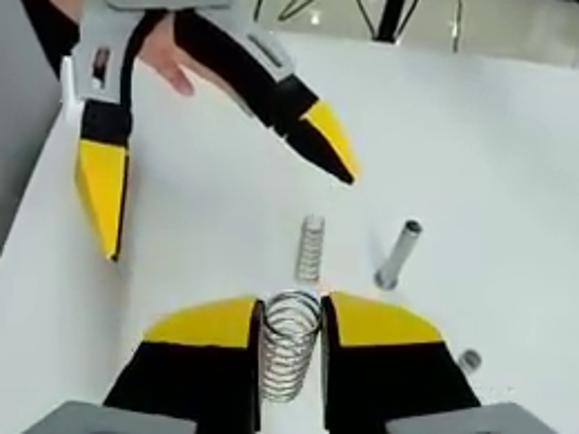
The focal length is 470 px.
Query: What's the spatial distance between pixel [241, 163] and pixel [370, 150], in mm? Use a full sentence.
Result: A string stretched from pixel [241, 163] to pixel [370, 150] would measure 122 mm.
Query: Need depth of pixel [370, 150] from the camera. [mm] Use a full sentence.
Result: From the viewpoint of this photo, pixel [370, 150] is 425 mm away.
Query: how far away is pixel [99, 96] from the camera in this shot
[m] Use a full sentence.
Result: The range from the camera to pixel [99, 96] is 0.191 m.
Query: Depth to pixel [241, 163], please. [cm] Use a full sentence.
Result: The depth of pixel [241, 163] is 38.4 cm.
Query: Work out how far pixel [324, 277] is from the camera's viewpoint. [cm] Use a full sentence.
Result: Pixel [324, 277] is at a depth of 31.9 cm.
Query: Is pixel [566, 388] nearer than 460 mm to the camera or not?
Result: Yes.
